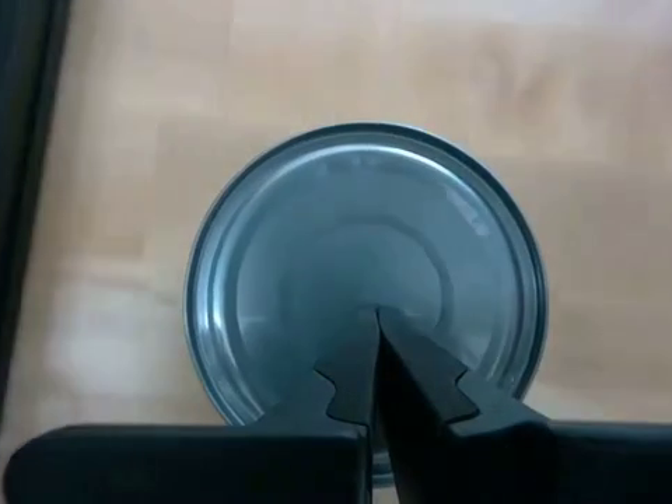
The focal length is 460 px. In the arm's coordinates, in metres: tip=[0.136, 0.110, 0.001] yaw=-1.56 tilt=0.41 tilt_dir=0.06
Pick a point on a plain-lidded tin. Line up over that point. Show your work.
Plain-lidded tin: pixel (364, 221)
Spot straight below the gripper: (375, 328)
Offset right in the image ≈ -0.003 m
Offset up in the image ≈ 0.029 m
Image right, in the arm's axes = (cos(yaw), sin(yaw)) = (cos(-1.56), sin(-1.56)) = (0.011, -1.000)
Image up, in the arm's axes = (-sin(yaw), cos(yaw)) = (1.000, 0.011)
Move = offset right * image right + offset up * image up = -0.003 * (0.011, -1.000) + 0.029 * (1.000, 0.011) = (0.029, 0.003) m
Target = tip + move = (0.136, 0.110) + (0.029, 0.003) = (0.165, 0.113) m
Distance to move = sqrt(0.029^2 + 0.003^2) = 0.029 m
Lined up before the move (within 0.02 m)? 0.029 >= 0.02, so no
